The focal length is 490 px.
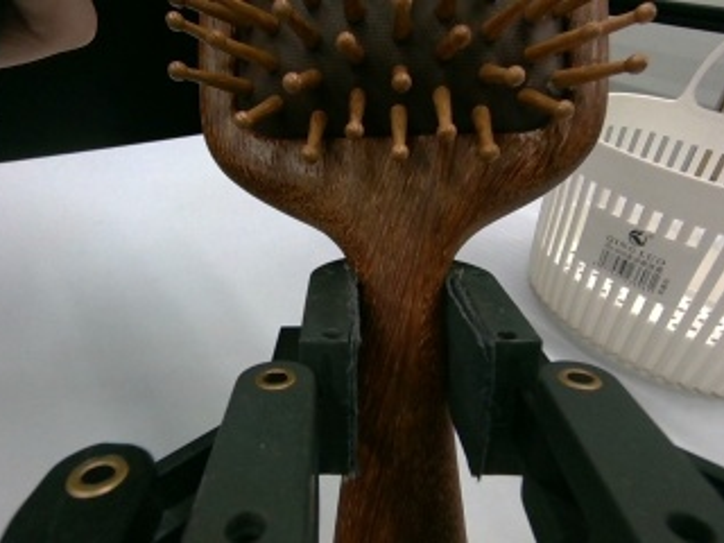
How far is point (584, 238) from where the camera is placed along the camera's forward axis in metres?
0.24

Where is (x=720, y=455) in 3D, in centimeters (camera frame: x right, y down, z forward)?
(15.1, 7.8, 20.8)

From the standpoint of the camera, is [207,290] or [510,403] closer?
[510,403]

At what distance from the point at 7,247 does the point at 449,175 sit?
1.034 ft

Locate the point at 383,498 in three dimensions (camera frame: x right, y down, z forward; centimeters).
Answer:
(0.3, 3.7, 7.9)

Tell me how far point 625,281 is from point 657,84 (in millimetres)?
1342

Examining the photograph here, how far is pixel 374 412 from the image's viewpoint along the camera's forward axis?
3.23 inches

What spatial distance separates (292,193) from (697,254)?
7.36 inches

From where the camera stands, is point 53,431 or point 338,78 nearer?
point 338,78

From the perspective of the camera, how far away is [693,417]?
8.84 inches

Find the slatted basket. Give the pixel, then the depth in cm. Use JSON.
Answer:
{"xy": [691, 295], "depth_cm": 20.9}

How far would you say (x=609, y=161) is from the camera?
0.22 meters

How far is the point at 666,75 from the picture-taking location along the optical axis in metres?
1.27

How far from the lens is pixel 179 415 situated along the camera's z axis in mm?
205

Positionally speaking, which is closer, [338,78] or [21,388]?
[338,78]

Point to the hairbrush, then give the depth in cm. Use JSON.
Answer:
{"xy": [408, 213], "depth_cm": 8.4}

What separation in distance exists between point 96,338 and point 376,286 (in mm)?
205

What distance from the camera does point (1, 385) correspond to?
210 millimetres

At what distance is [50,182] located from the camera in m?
0.37
